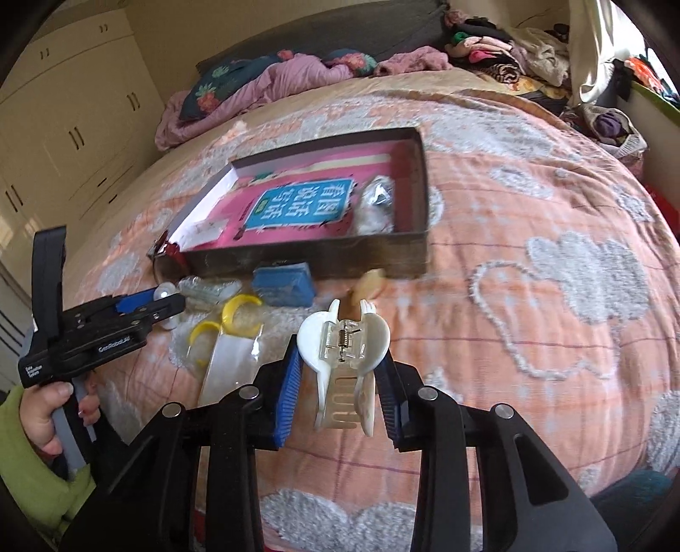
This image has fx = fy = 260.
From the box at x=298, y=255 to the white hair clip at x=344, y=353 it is 10.1 cm.
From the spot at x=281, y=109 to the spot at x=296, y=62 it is 56.9 cm.
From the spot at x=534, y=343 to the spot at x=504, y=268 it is 6.0 cm.
